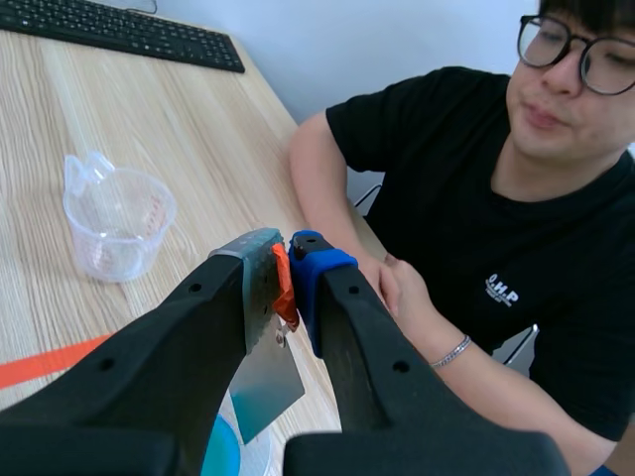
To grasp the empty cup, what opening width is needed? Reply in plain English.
Around 88 millimetres, I'd say.

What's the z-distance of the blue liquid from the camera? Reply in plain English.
319 millimetres.

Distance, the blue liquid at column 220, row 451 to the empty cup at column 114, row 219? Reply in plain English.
Best guess: 269 millimetres.

